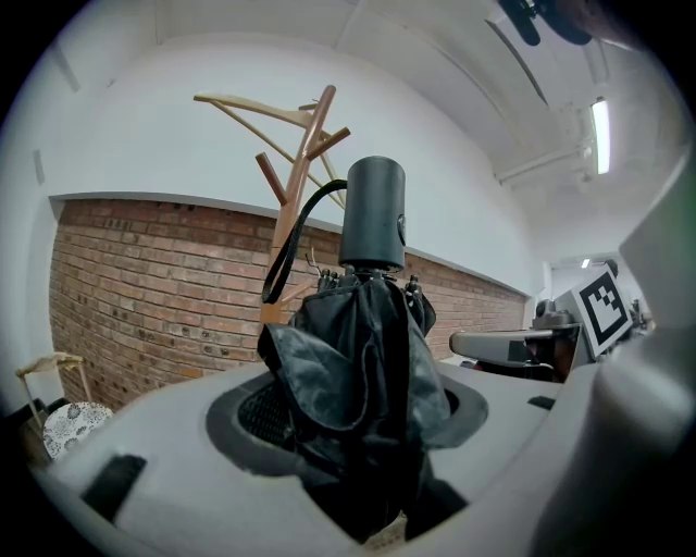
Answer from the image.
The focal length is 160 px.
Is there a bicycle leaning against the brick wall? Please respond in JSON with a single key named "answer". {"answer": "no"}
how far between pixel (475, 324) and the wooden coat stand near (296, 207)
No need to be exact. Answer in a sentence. The real-world distance between pixel (475, 324) and the wooden coat stand near (296, 207) is approximately 167 centimeters.
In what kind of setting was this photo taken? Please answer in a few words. An indoor room with a partly brick wall
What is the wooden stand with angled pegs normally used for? It is normally used for hanging coats, hats and similar items.
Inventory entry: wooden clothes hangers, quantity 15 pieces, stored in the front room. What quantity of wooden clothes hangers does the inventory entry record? The inventory entry records 15 pieces.
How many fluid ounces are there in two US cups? There are 16 US fluid ounces in two US cups.
